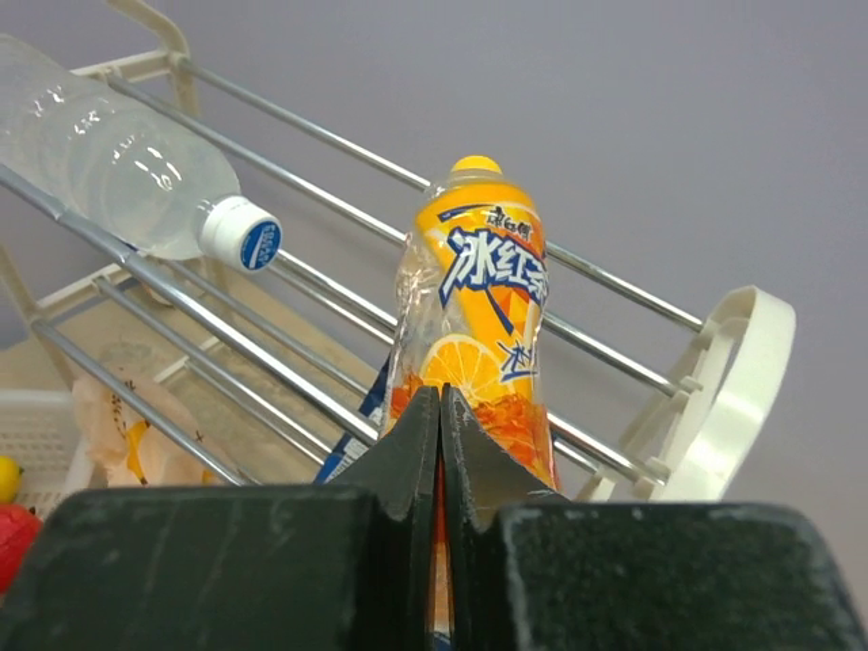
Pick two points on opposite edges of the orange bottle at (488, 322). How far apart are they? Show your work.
True size ≈ 5.0 cm
Endpoints: (399, 327), (538, 320)
Size in the image = √((538 - 399)² + (327 - 320)²) = 139 px
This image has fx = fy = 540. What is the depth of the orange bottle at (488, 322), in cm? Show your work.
Distance from the camera = focal length × true size / size in the image = 540 × 5.0 / 139 = 19.4 cm
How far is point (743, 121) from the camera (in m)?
0.321
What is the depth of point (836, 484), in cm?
40.7
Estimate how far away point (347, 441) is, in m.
0.377
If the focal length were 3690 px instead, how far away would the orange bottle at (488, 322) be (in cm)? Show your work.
Distance from the camera = focal length × true size / size in the image = 3690 × 5.0 / 139 = 132.7 cm
